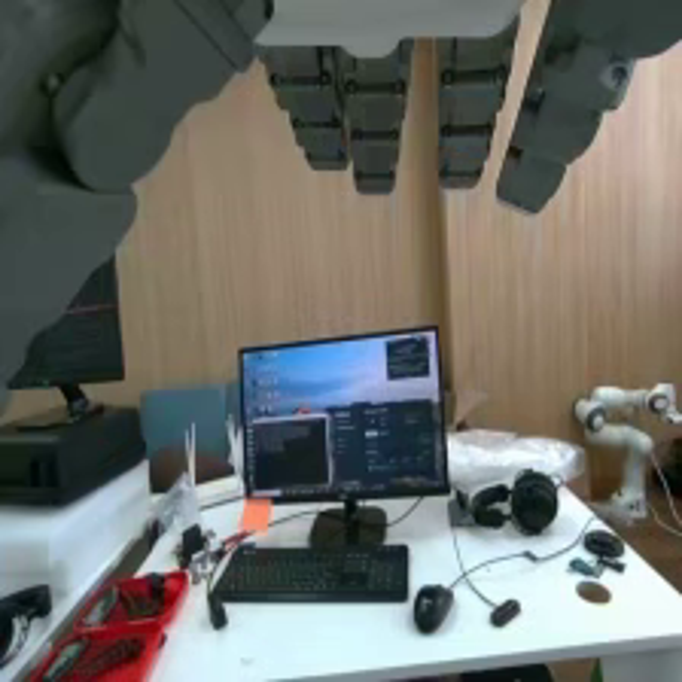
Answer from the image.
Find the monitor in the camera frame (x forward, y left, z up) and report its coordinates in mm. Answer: (1083, -8, -160)
